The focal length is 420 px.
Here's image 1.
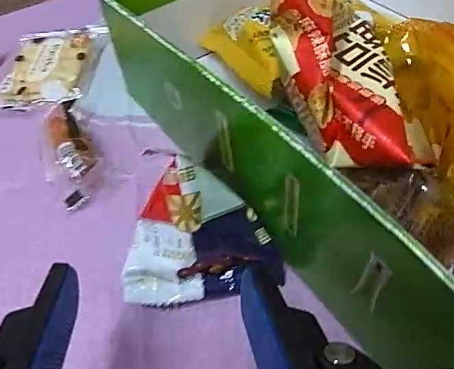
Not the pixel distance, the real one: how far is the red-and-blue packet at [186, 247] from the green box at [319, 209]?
0.051 metres
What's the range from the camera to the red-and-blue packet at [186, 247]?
0.145 metres
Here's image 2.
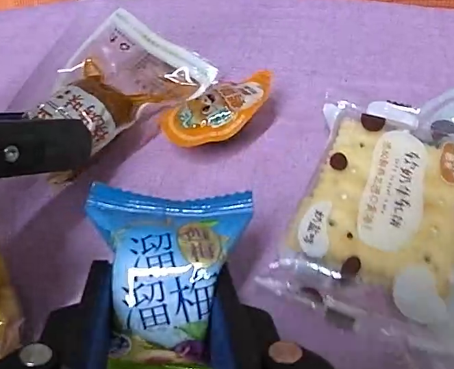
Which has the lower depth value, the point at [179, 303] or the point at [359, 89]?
the point at [179, 303]
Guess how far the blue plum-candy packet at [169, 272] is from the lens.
0.101 metres
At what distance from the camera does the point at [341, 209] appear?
0.133 metres
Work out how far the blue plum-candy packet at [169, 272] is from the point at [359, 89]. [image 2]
0.129 metres
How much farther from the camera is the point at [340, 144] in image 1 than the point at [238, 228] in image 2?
0.025 metres
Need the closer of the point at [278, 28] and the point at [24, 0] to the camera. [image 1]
the point at [278, 28]
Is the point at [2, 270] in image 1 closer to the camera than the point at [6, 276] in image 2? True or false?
false
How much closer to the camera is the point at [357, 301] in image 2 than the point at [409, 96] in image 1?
0.025 metres
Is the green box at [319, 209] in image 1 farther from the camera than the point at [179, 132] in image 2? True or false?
false
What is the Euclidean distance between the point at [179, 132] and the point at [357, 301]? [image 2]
0.090 metres
